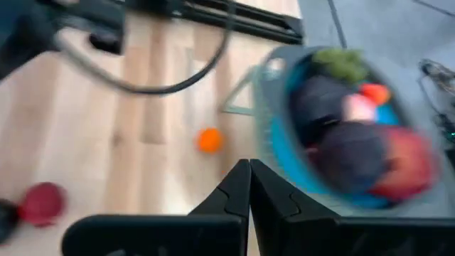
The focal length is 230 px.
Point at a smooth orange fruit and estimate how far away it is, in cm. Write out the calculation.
Pixel: (210, 137)
Opposite edges: (210, 128), (210, 153)
Size in the image = 153 - 128 = 25 px
Physical size ~ 4.4 cm
Distance = focal length * physical size / size in the image = 230 * 4.4 / 25 = 40.5 cm
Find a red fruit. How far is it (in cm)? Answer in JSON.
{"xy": [41, 207], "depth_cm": 26.1}
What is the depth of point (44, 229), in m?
0.29
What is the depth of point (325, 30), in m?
2.22
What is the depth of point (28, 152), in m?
0.31
